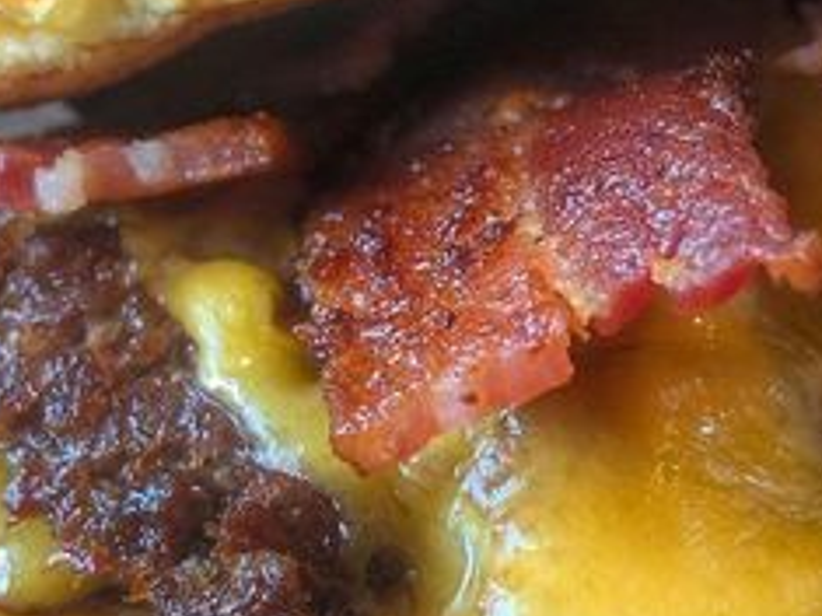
* **viewer distance to the bacon piece on top at pixel [533, 250] (centimeters):** 23
